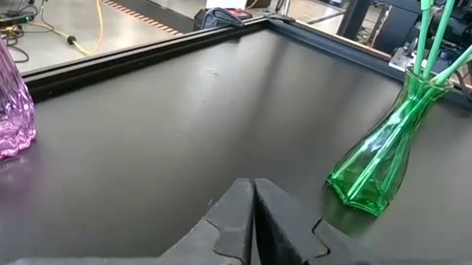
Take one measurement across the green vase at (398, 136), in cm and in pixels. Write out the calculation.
Real size ~ 12.2 cm
Endpoints: (347, 205), (436, 86)
Size in pixels = sqrt((436 - 347)**2 + (205 - 86)**2) = 149 px
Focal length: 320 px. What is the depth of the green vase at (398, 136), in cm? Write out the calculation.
Depth = focal length * real size / size in pixels = 320 * 12.2 / 149 = 26.2 cm
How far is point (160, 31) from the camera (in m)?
2.967
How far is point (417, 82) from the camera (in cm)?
24.4
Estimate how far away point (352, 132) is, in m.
0.416
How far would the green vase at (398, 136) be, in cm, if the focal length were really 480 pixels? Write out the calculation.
Depth = focal length * real size / size in pixels = 480 * 12.2 / 149 = 39.3 cm
